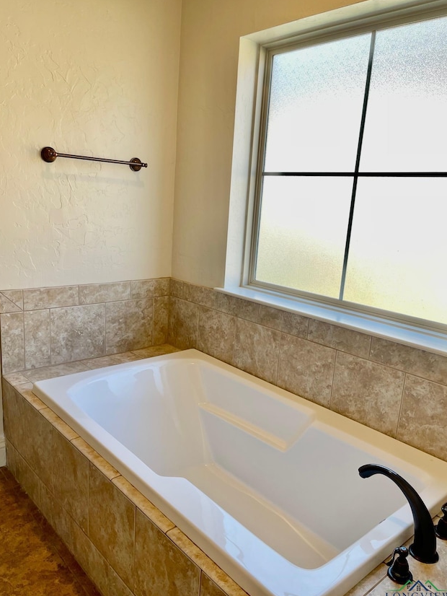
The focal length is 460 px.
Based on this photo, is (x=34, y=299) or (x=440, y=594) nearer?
(x=440, y=594)

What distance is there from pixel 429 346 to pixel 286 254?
3.01 feet

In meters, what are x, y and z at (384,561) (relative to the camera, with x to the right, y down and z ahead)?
(0.43, 0.70, 1.22)

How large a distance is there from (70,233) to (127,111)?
0.72 metres

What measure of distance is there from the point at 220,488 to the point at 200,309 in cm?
99

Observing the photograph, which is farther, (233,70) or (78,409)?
(233,70)

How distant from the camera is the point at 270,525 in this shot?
185 cm

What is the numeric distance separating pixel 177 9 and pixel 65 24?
688mm

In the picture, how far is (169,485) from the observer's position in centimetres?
140

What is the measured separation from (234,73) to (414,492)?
2011mm

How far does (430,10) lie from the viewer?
5.68 ft

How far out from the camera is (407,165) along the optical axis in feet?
6.05

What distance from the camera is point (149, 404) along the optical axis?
2285mm

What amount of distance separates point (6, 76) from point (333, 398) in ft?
6.59

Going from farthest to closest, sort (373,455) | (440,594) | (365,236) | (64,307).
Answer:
(64,307) → (365,236) → (373,455) → (440,594)

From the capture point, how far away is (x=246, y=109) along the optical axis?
236 centimetres

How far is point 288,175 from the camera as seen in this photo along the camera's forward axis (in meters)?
2.32

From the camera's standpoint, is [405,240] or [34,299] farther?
[34,299]

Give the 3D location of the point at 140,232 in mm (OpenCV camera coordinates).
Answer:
(-475, -375, 2641)

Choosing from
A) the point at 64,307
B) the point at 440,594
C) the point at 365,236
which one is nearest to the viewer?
the point at 440,594

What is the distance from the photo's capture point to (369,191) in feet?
6.49

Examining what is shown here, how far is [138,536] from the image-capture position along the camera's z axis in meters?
1.37

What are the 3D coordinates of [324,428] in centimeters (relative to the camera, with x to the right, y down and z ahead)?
(41, 53, 186)
